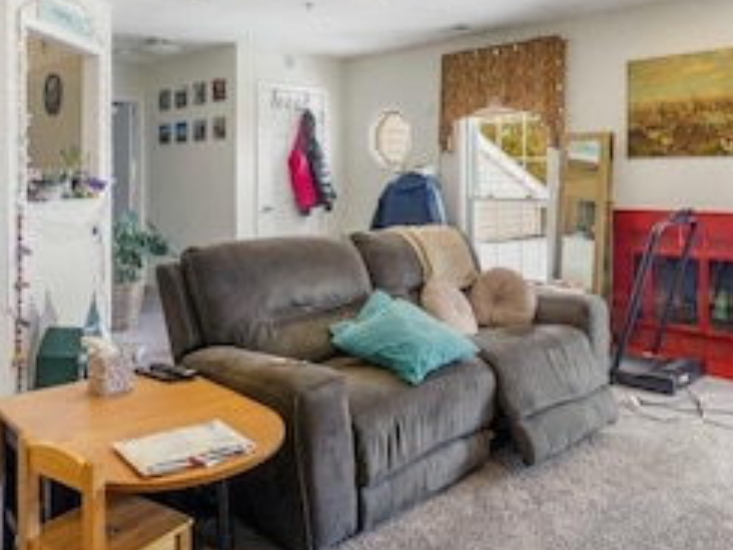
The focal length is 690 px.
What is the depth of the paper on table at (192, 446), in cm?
171.3
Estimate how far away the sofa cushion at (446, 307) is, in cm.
336.0
